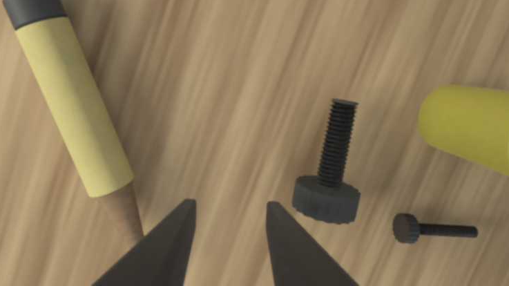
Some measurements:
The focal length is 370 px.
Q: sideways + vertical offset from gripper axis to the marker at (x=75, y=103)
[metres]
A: 0.050 left, then 0.036 up
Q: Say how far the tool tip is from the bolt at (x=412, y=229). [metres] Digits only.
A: 0.077
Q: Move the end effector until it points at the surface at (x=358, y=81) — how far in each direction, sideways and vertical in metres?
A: 0.050 right, then 0.042 up
